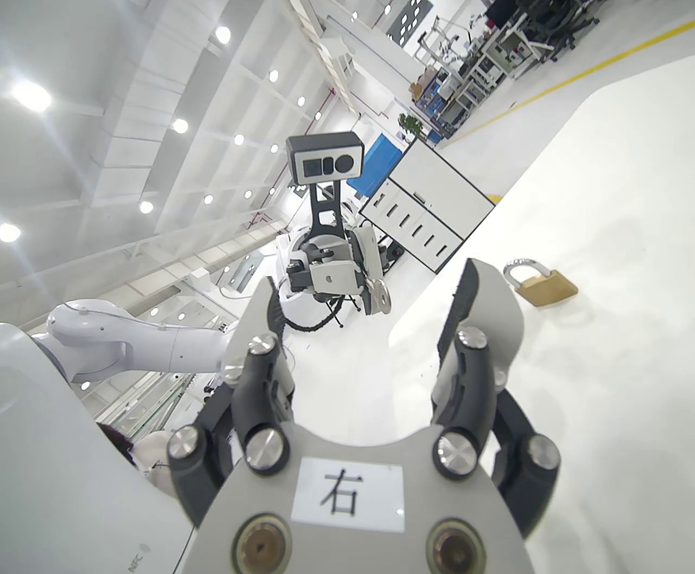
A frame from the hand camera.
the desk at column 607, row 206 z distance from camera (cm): 26.0
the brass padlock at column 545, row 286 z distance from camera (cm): 24.6
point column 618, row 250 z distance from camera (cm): 22.2
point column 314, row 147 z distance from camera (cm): 22.0
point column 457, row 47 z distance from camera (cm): 476.2
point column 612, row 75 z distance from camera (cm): 177.9
